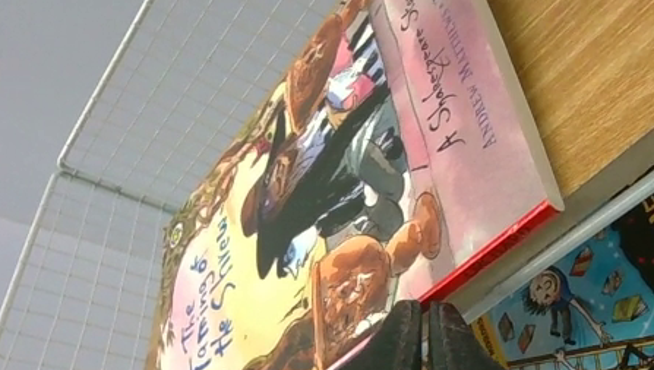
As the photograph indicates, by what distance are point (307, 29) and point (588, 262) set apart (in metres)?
0.17

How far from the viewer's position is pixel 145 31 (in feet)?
1.06

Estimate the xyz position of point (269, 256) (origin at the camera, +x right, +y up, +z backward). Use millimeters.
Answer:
(-18, -24, -219)

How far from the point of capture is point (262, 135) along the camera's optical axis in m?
0.26

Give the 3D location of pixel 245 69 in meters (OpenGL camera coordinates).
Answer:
(-0.039, 0.057, -0.335)

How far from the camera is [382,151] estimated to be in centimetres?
17.9

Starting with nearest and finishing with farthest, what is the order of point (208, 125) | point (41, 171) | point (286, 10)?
1. point (286, 10)
2. point (208, 125)
3. point (41, 171)

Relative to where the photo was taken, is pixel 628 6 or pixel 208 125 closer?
pixel 628 6

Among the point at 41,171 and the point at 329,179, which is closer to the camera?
the point at 329,179

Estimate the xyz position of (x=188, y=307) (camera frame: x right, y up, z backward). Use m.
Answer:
(-0.054, -0.050, -0.265)

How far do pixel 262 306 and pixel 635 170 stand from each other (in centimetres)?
13.2

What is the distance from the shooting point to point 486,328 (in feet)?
0.98

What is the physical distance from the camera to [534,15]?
0.511 feet

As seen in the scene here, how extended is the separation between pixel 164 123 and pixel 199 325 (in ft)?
0.48

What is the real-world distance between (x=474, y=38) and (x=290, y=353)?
0.10 metres

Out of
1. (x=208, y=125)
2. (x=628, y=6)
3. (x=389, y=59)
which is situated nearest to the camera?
(x=628, y=6)

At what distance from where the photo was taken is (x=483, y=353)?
10.1 centimetres

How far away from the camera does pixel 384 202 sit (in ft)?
0.56

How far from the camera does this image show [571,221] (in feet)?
0.41

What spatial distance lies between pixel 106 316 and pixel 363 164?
211mm

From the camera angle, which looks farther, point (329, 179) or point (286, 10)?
point (286, 10)

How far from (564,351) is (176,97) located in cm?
23.0

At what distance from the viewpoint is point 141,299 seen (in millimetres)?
358
